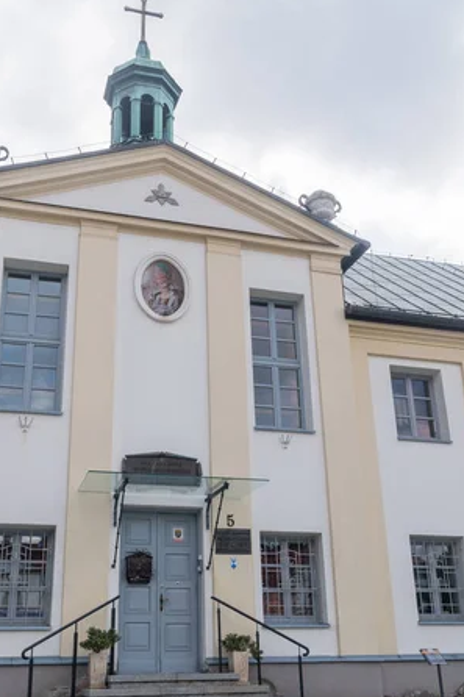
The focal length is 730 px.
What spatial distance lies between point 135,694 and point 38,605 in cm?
201

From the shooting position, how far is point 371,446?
42.1 feet

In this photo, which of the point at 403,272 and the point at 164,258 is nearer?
the point at 164,258

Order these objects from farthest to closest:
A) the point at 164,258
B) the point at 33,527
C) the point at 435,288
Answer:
the point at 435,288 > the point at 164,258 > the point at 33,527

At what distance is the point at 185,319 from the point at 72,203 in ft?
9.15

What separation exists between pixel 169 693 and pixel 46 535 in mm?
2903

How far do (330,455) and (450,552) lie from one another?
2.91 m

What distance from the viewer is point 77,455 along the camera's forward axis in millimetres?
10871

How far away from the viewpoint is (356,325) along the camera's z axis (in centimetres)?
1369

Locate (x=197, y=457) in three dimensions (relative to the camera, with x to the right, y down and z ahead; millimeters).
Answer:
(-549, 1734, 11539)

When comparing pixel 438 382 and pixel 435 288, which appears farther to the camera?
pixel 435 288

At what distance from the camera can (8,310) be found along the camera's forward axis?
11.8m

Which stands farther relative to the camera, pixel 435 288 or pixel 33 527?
pixel 435 288

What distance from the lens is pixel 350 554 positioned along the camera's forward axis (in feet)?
38.2

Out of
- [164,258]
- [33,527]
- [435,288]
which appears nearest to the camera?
[33,527]

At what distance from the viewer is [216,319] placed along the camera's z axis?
12.6m

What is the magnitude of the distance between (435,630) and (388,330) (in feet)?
17.7

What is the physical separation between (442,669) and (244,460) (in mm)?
4674

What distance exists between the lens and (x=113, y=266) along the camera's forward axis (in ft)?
40.5

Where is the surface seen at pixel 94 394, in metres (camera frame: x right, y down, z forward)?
(-2.16, 0.72, 11.35)

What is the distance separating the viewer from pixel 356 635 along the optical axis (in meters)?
11.2

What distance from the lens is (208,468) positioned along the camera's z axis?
11.5m

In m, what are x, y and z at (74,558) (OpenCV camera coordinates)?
(-2.27, 3.02, 10.28)
